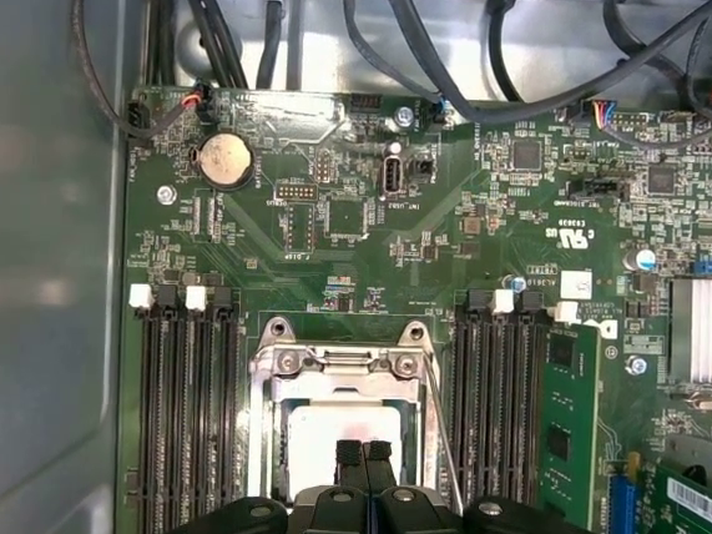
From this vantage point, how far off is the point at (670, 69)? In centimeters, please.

roughly 21cm

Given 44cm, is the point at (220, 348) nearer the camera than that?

yes

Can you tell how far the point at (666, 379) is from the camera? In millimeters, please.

roughly 210mm

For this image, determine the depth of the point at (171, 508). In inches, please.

roughly 8in

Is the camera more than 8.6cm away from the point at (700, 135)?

yes

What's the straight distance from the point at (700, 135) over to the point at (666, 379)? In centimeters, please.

roughly 10cm

